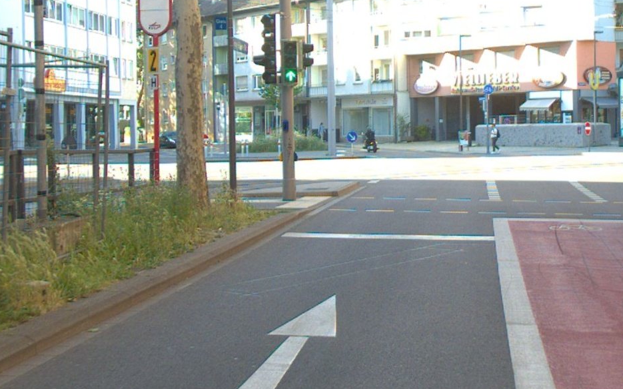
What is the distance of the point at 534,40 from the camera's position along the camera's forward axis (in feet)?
251

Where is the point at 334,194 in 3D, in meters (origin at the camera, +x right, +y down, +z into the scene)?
(0.49, 0.00, 23.38)

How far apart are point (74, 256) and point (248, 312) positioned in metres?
1.85

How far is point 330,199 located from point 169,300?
39.6 ft

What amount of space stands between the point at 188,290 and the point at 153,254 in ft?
4.23

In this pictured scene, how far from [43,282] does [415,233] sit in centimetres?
759

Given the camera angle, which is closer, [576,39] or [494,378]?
[494,378]

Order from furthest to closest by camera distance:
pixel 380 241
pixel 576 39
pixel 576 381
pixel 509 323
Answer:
1. pixel 576 39
2. pixel 380 241
3. pixel 509 323
4. pixel 576 381

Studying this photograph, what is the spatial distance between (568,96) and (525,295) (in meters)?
68.7

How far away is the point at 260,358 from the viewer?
722cm

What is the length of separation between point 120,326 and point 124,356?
1.17 m

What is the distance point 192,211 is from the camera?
46.3 feet

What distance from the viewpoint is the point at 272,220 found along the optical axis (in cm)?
1617

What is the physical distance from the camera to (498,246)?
13756 millimetres

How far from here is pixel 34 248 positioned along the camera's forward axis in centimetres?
913

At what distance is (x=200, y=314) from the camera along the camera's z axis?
8951 millimetres

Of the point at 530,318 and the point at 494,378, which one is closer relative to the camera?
the point at 494,378

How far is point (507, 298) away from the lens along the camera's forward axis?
31.4ft

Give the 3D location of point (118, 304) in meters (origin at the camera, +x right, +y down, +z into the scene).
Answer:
(-1.58, 0.86, 9.06)

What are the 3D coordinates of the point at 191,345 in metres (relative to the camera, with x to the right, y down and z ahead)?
(-0.84, 1.01, 7.73)

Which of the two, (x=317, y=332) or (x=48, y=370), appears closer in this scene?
(x=48, y=370)

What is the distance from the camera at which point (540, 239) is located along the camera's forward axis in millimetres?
14494

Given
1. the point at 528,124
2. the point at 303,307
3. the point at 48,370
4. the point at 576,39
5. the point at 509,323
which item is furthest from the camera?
the point at 576,39
